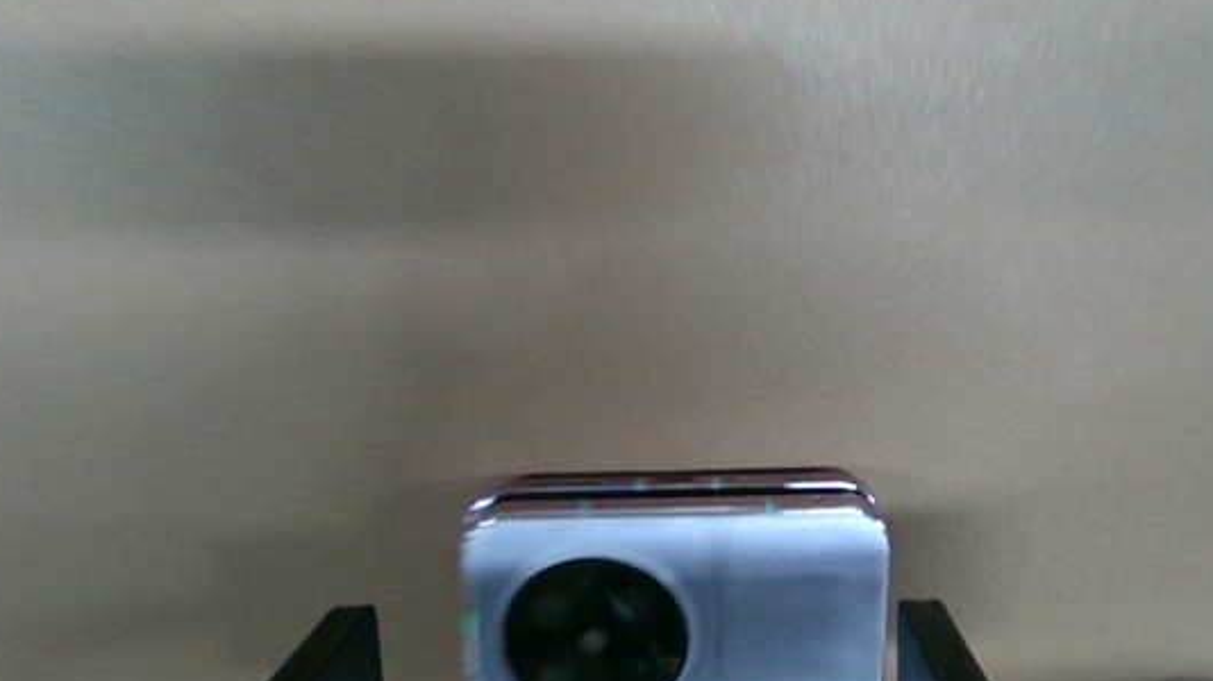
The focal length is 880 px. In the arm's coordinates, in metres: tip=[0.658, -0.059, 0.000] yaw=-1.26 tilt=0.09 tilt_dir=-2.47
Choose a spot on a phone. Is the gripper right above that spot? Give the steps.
Phone: pixel (675, 629)
Spot straight below the gripper: (640, 618)
Gap right in the picture ≈ 0.006 m
Gap up in the picture ≈ 0.000 m
Picture right, in the arm's axes = (cos(yaw), sin(yaw)) = (cos(-1.26), sin(-1.26)) = (0.306, -0.952)
Picture up, in the arm's axes = (-sin(yaw), cos(yaw)) = (0.952, 0.306)
Move = gap right × picture right + gap up × picture up = 0.006 × (0.306, -0.952) + 0.000 × (0.952, 0.306) = (0.002, -0.006) m
Goal = tip + move = (0.658, -0.059) + (0.002, -0.006) = (0.660, -0.065) m
Length of the move = √(0.002² + (-0.006)²) = 0.006 m
Lined up (within 0.02 m)? 0.006 < 0.02, so yes
